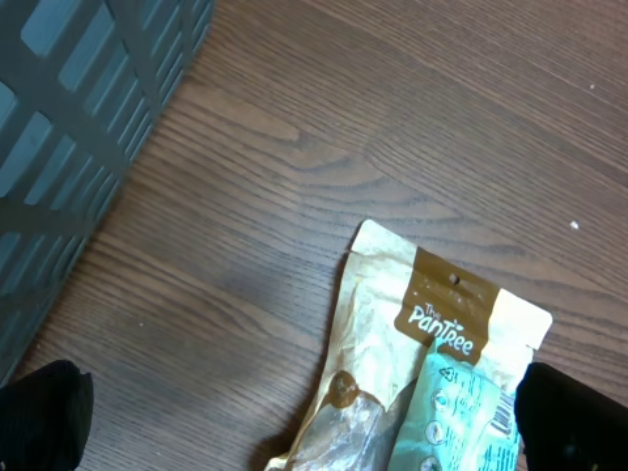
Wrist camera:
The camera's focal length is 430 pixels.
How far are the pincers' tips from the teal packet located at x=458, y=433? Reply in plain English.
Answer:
The separation between the fingertips and the teal packet located at x=458, y=433 measures 0.201 m.
